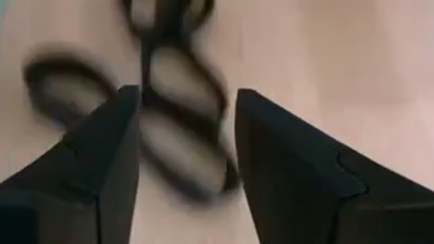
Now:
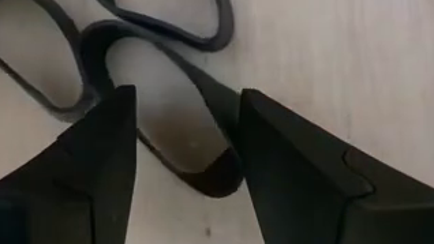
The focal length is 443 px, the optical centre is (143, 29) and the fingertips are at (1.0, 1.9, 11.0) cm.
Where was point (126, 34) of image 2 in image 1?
[154, 109]
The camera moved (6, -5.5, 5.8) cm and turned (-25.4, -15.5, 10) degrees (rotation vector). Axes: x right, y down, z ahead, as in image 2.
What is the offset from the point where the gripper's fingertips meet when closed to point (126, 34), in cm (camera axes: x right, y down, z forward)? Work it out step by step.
Same point in image 1: (154, 109)
Lens distortion: small
Corrected for the turn = (154, 109) rotated by (25.4, 15.5, -10) degrees = (278, -107)
Parallax in x = 278 - 126 = 152 px
Pixels from centre = 278 - 143 = 135 px
Depth = (focal length × move right - pixels from centre × move ahead) / parallax = (443 × 6 - 135 × 5.8) / 152 = (2658 - 783) / 152 = 1875 / 152 = 12.3 cm
Right of the camera = (x - centre x) × depth / focal length = (126 - 143) × 12.3 / 443 = -0.5 cm
Down from the camera = (y - centre y) × depth / focal length = (34 - 29) × 12.3 / 443 = 0.1 cm
From the fingertips = (right, down, depth) - fingertips = (-0.5, 0.1, 12.3) - (1.0, 1.9, 11.0) = (-1.5, -1.8, 1.3) cm
Between the fingers? no
